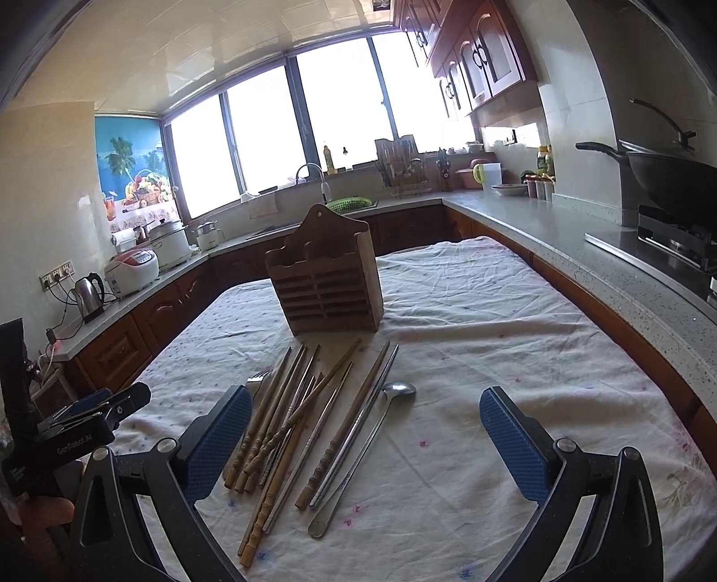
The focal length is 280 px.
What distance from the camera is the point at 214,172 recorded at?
1947 mm

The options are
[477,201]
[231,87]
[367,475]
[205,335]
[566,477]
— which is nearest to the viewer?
[566,477]

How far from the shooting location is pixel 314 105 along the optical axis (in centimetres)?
170.2

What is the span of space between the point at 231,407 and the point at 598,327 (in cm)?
41.6

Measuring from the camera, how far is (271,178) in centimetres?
198.4

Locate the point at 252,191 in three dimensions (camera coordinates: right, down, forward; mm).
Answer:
(-931, -962, 2024)

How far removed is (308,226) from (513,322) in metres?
0.322

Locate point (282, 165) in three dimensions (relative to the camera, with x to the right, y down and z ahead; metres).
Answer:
(-0.650, -1.135, 1.933)

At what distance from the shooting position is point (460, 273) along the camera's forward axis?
1.635 feet

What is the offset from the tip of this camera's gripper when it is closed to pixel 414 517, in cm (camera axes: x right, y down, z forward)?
(3.3, 10.8, 1.8)

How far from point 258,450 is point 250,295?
50.7 centimetres

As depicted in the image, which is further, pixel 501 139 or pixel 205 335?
pixel 501 139

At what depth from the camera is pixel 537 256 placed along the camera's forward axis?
1.544 feet

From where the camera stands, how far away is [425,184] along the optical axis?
1.605m

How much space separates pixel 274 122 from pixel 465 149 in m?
1.488

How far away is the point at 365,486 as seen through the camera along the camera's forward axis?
7.09 inches

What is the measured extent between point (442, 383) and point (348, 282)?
0.178 m

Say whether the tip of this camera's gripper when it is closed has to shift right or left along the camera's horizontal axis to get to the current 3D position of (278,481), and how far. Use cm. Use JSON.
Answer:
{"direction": "left", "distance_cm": 7.4}

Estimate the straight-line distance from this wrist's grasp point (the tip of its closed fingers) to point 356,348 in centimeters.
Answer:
23.1

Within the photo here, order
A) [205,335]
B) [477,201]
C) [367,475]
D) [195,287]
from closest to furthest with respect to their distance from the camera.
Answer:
[367,475] < [205,335] < [477,201] < [195,287]

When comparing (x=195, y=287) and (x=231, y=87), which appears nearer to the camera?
(x=195, y=287)

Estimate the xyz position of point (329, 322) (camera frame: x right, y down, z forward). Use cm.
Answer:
(-5.1, 2.2, 40.2)

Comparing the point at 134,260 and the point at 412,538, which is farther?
the point at 134,260

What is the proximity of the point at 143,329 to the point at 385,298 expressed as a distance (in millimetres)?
1150

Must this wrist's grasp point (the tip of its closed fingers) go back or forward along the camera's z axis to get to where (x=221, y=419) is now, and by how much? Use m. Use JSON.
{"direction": "back", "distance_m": 0.050}

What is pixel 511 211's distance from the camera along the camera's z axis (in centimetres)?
69.7

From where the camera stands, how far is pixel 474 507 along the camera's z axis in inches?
5.55
